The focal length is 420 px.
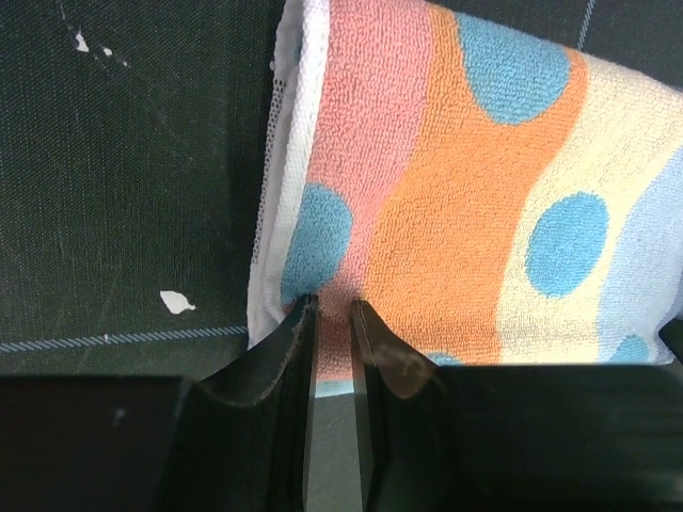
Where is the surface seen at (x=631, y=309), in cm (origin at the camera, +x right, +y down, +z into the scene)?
(14.7, 2.6, 21.1)

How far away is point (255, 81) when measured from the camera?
0.412 feet

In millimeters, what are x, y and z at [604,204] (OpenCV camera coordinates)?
(111, -23, 177)

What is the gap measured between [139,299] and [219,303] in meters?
0.025

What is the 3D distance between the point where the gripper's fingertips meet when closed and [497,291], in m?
0.071

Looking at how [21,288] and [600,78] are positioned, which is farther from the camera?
[600,78]

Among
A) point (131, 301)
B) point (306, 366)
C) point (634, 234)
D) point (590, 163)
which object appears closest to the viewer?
point (306, 366)

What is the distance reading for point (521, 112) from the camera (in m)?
0.137

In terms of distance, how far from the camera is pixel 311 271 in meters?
0.138

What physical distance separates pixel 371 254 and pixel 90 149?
90 mm

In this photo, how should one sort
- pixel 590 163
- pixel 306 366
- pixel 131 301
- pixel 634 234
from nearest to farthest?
1. pixel 306 366
2. pixel 131 301
3. pixel 590 163
4. pixel 634 234

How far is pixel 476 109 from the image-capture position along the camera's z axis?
0.428 feet

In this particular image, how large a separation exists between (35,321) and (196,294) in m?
0.046

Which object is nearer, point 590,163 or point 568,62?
point 568,62

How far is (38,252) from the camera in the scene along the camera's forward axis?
118 millimetres

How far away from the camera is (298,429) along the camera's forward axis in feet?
0.285

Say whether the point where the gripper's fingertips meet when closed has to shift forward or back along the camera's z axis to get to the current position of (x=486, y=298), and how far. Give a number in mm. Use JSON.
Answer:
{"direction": "forward", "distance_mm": 22}

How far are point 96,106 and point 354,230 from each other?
0.082m

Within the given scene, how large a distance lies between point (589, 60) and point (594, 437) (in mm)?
156

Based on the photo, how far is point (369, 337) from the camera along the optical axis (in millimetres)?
103

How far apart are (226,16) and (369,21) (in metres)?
0.041

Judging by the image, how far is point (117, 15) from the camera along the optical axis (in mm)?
108

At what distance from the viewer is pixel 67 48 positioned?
4.18 inches

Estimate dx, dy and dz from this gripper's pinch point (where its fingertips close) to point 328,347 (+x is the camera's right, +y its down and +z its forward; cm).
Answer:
(-0.2, 1.4, 0.3)

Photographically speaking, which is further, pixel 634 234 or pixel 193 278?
pixel 634 234

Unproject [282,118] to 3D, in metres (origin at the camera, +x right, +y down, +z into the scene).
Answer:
(-0.017, -0.039, 0.118)

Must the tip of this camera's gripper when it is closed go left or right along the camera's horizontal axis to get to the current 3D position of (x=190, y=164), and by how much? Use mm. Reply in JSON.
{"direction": "left", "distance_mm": 42}
